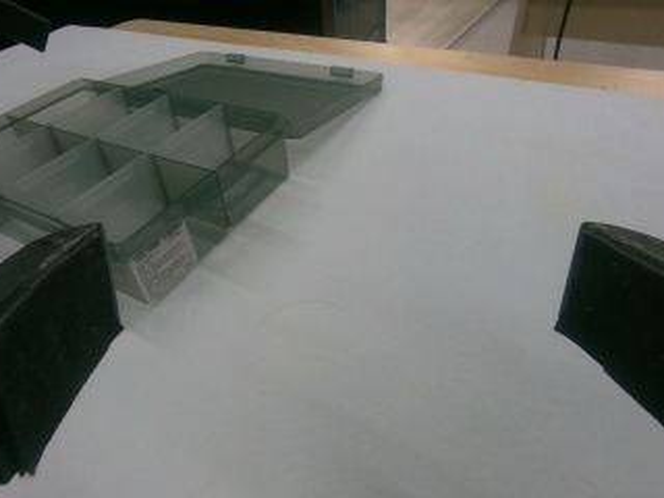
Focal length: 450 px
### Please compute the straight-line distance between the point at (46, 416) and the point at (617, 266). Answer in m.
The vector from the point at (46, 416) to the point at (617, 266) has a length of 0.096 m.

### Please compute the straight-line distance between the point at (34, 206) and the point at (469, 119). Answer in m.
The vector from the point at (34, 206) to the point at (469, 119) has a length of 0.290 m.

### Please compute the straight-line distance between the point at (538, 65) and the point at (424, 115). Answer in m.
The vector from the point at (538, 65) to the point at (424, 115) has a length of 0.177 m.

### If I'm looking through this camera, how far away is the point at (538, 65) (m)?
The point at (538, 65) sits 0.440 m from the camera.

